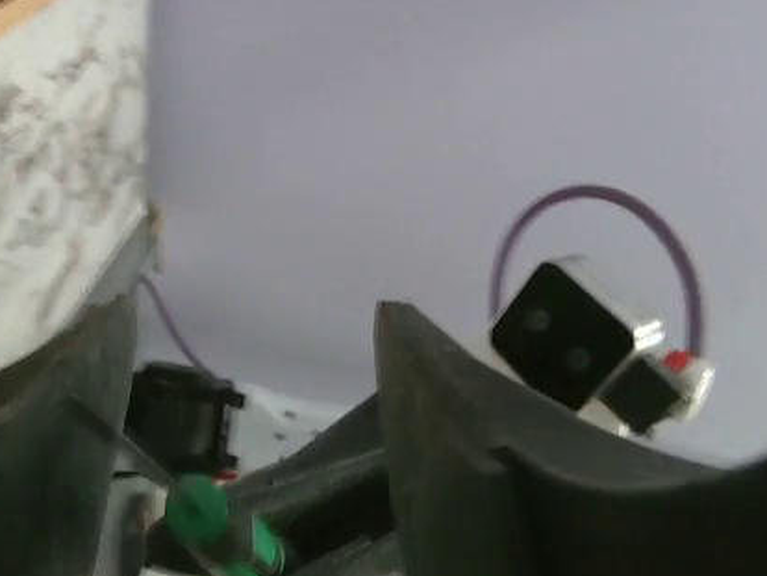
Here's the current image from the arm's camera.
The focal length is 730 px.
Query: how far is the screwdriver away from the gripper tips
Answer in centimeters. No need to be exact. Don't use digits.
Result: four centimetres
